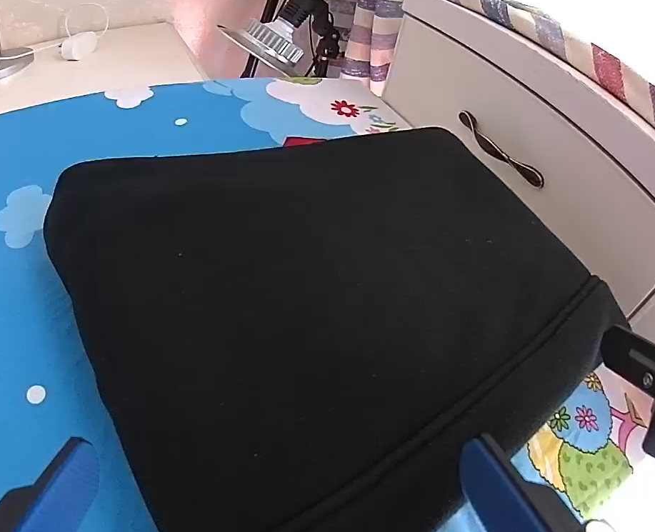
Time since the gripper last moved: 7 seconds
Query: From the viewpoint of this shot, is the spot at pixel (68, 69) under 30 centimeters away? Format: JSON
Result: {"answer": false}
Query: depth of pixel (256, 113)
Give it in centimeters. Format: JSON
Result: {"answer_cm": 47.7}
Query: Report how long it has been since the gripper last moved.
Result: 7 seconds
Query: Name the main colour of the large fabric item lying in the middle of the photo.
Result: Black
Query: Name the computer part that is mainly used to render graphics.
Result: The GPU (graphics card)
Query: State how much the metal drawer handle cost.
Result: Can't tell from the photo
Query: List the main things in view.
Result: Black fabric item, patterned blue surface, drawer with metal handle, striped fabric, lamp-like metal object, gripper fingers
